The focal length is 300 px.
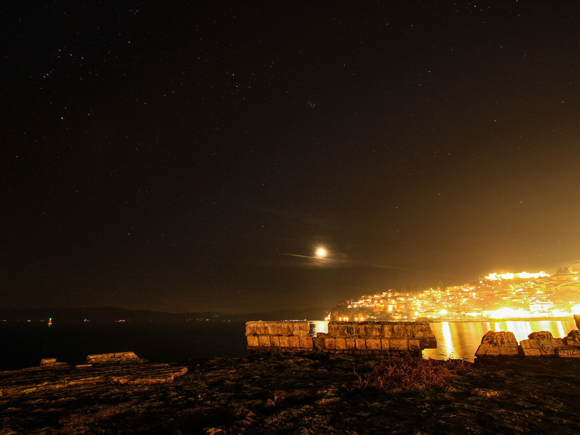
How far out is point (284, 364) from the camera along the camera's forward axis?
6.59 meters

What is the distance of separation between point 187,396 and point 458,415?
3356 millimetres

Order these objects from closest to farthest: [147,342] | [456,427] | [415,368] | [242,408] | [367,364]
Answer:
[456,427]
[242,408]
[415,368]
[367,364]
[147,342]

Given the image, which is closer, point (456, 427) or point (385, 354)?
point (456, 427)

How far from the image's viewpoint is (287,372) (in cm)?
580

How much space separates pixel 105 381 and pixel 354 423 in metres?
4.33

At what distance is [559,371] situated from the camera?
5.86 meters

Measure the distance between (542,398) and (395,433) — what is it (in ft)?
8.21

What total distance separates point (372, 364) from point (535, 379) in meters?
2.64

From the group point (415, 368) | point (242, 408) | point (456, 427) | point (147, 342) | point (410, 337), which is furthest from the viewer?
point (147, 342)

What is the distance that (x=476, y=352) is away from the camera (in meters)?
8.17

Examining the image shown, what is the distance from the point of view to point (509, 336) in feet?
26.0

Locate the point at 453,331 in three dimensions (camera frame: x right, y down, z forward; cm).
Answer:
(3303, 2359, 6253)

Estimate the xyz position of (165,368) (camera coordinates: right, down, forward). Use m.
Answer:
(-2.51, 3.07, 5.96)

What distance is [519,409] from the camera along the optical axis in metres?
3.54

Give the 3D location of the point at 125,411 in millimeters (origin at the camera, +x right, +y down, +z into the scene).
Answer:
(-1962, 2321, 3497)

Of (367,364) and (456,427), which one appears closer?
(456,427)

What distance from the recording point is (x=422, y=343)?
770 cm

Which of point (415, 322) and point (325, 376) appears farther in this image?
point (415, 322)

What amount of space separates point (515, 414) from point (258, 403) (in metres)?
2.89

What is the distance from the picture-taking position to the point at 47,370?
6230 mm

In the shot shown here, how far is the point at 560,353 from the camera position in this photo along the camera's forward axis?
24.3 ft

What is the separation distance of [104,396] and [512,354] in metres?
8.95
